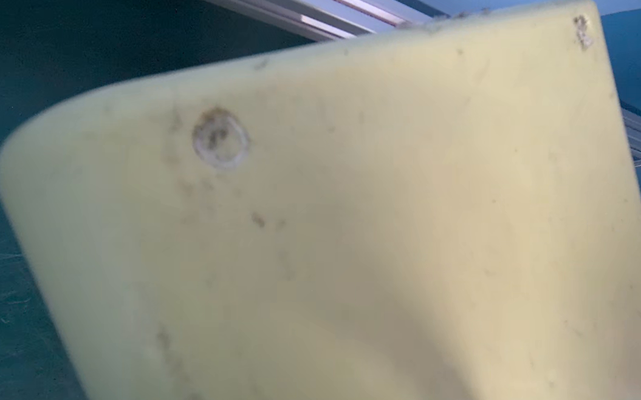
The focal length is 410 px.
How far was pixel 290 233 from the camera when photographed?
0.073 metres

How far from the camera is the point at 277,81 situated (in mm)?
76

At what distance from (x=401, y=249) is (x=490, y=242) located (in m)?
0.030

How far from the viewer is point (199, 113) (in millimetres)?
68

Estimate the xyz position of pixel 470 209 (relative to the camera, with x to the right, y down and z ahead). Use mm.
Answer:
(36, 2, 100)

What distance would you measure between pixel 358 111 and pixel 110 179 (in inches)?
1.88

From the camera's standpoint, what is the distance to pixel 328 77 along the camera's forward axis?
8.2 cm

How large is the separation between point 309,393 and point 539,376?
0.235 feet

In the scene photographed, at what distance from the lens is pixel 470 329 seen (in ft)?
0.310

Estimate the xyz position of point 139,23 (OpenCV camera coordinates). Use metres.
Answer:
(-0.129, -0.116, 0.289)

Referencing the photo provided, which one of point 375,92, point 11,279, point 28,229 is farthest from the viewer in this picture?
point 11,279

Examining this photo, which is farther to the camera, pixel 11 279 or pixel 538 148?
pixel 11 279

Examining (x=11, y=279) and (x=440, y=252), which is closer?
(x=440, y=252)

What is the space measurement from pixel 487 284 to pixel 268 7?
224 millimetres

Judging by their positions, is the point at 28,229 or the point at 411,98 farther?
the point at 411,98

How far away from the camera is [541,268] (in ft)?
0.378

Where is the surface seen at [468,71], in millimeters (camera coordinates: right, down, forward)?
(37, -30, 104)

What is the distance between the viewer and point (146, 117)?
64mm

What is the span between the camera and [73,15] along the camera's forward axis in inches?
10.55

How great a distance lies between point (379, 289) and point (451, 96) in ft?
0.158

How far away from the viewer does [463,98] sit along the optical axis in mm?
102

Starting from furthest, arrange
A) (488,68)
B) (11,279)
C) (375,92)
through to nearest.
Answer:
(11,279) > (488,68) > (375,92)
